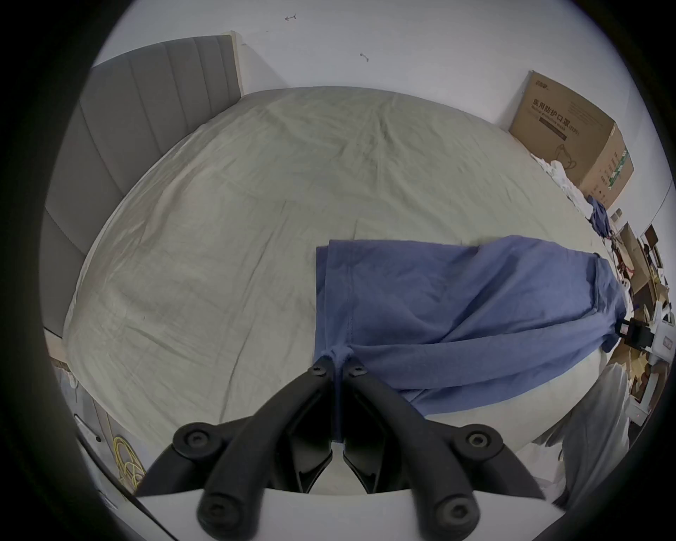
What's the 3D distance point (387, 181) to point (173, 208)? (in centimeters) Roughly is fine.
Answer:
approx. 30cm
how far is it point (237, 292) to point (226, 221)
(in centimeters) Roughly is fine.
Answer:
approx. 9cm
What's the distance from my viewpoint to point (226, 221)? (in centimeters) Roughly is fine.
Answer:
approx. 20cm
